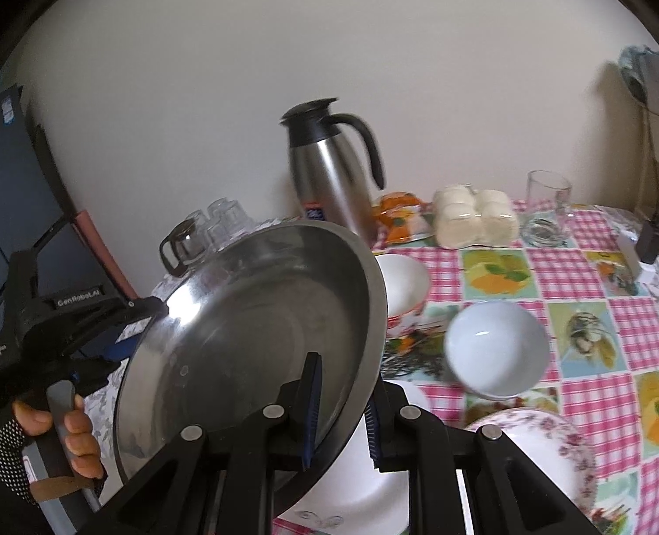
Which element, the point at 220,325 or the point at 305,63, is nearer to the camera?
the point at 220,325

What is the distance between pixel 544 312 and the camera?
269 millimetres

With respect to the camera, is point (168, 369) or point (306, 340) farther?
point (168, 369)

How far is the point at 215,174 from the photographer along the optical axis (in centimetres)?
69.4

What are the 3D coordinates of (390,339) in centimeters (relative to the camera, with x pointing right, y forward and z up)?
(7.7, 32.5, -9.0)

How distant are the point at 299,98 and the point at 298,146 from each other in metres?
0.221

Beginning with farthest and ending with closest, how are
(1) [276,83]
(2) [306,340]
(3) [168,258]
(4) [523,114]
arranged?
(3) [168,258]
(1) [276,83]
(4) [523,114]
(2) [306,340]

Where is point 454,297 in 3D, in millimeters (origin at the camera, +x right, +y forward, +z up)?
(172, 342, -39)

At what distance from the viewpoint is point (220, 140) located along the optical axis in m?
0.622

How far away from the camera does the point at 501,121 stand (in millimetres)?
409

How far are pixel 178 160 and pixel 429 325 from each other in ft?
2.660

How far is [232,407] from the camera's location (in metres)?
0.153

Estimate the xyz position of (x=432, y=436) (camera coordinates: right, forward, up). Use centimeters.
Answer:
(2.8, 5.9, -4.5)

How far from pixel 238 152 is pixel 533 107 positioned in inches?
27.64

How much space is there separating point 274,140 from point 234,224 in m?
0.233

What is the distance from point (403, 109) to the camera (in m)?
0.469

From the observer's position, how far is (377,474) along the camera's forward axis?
0.641 ft

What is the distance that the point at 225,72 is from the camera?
49.7 centimetres

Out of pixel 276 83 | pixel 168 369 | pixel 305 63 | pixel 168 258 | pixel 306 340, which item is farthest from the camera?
pixel 168 258

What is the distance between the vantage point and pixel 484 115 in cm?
41.7

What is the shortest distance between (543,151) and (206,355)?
0.679 m

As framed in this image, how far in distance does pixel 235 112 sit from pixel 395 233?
493 mm
